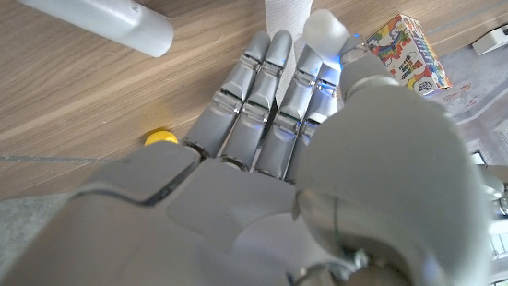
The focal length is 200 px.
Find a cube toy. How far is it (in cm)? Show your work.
Pixel: (405, 51)
Endpoints: (385, 25), (438, 90)
Span in the image = √((438 - 385)² + (90 - 25)²) = 84 px
Physical span ≈ 12.7 cm
Depth = focal length × physical span / span in the image = 200 × 12.7 / 84 = 30.2 cm
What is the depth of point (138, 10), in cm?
14.9
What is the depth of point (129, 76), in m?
0.231
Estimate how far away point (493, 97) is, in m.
0.679
